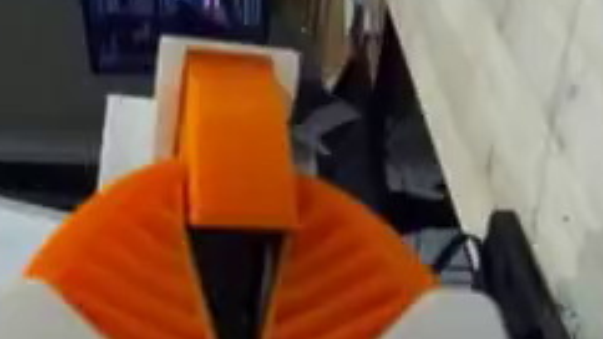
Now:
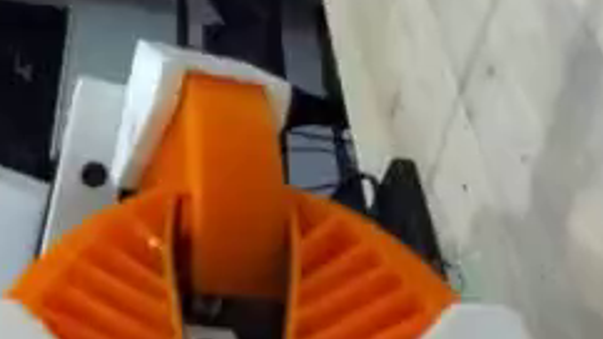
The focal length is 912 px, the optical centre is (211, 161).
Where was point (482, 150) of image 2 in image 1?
[578, 177]
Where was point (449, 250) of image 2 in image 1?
[559, 290]
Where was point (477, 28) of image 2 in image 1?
[556, 57]
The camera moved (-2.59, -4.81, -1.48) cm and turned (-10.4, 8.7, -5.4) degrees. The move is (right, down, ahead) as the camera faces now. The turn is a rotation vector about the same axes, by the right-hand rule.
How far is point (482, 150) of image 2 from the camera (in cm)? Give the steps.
In image 1: (578, 177)
Lens distortion: small
With the camera's turn undone = (578, 177) rotated by (10.4, -8.7, 5.4) degrees = (433, 40)
Disparity in y = 40 - 150 = -110 px
Pixels from centre = 40 - 161 = -121 px
Depth = (focal length * move down - pixels from centre * move ahead) / disparity = (912 * (-4.81) - (-121) * (-1.48)) / (-110) = (-4386.72 - 179.08) / (-110) = -4565.8 / (-110) = 41.5 cm
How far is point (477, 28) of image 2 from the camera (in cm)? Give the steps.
In image 1: (556, 57)
Lens distortion: small
With the camera's turn undone = (556, 57) rotated by (10.4, -8.7, 5.4) degrees = (430, -81)
Disparity in y = -81 - 28 = -109 px
Pixels from centre = -81 - 161 = -242 px
Depth = (focal length * move down - pixels from centre * move ahead) / disparity = (912 * (-4.81) - (-242) * (-1.48)) / (-109) = (-4386.72 - 358.16) / (-109) = -4744.88 / (-109) = 43.5 cm
